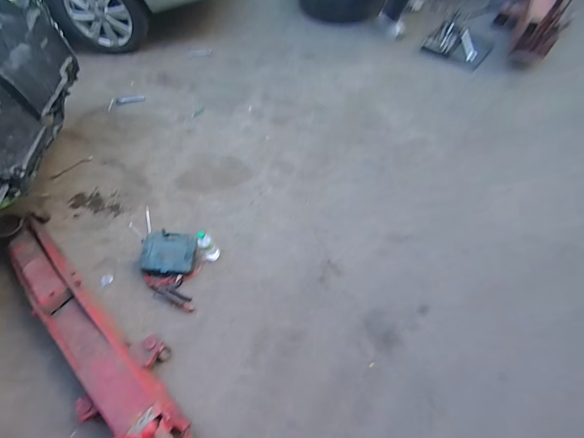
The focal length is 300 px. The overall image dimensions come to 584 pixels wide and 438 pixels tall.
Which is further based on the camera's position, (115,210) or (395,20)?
(395,20)

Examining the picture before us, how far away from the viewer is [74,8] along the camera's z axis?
6.030 feet

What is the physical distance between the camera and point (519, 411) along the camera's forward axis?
1.055 m

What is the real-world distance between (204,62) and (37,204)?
129.4 centimetres

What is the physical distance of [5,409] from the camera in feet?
3.475

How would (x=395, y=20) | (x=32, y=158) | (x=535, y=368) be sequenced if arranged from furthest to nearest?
(x=395, y=20), (x=32, y=158), (x=535, y=368)

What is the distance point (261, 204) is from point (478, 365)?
1.109m

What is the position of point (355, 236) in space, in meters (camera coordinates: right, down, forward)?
(0.294, 0.083, 1.392)

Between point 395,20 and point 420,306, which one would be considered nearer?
point 420,306

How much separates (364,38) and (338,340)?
192.2 centimetres

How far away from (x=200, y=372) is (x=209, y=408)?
0.407 ft

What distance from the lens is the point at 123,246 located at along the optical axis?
140.4cm

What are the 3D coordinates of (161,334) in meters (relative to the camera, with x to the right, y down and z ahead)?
(-0.523, 0.464, 1.196)

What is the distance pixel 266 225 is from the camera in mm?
1429

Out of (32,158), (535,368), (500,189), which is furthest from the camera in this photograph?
(500,189)

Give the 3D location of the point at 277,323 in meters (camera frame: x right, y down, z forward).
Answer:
(-0.061, 0.430, 1.231)

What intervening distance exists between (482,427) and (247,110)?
5.992 ft

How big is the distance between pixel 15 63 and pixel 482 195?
207.2 centimetres

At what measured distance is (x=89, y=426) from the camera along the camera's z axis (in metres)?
1.078

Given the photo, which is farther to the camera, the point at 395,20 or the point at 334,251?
the point at 395,20

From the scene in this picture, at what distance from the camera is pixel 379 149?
162.4cm

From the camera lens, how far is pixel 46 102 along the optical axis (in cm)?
130.3

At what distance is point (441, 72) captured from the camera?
6.204 ft
